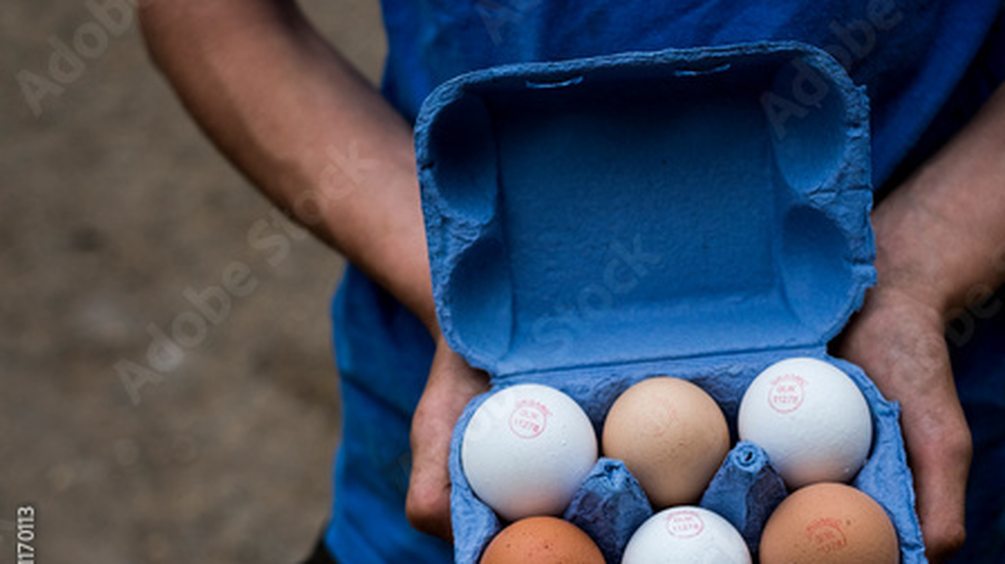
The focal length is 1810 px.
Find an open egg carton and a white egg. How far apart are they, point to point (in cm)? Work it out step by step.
Open egg carton: at (654, 271), depth ≈ 65.5 cm
White egg: at (529, 450), depth ≈ 60.2 cm
Difference across the image ≈ 7.7 cm
Depth difference = 65.5 - 60.2 = 5.3 cm
Total distance = sqrt(difference across the image^2 + depth difference^2) = sqrt(7.7^2 + 5.3^2) = 9.3 cm
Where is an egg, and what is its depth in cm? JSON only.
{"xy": [829, 553], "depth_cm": 57.1}
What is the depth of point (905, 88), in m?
0.61
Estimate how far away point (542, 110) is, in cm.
62.1
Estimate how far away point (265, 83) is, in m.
0.65
